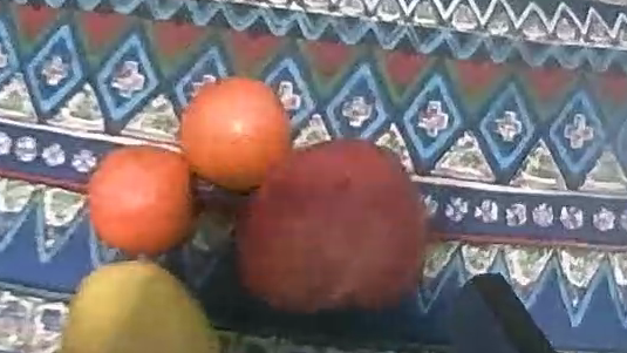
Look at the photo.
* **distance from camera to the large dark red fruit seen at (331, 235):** 24.7cm
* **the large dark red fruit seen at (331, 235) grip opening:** 6.9cm
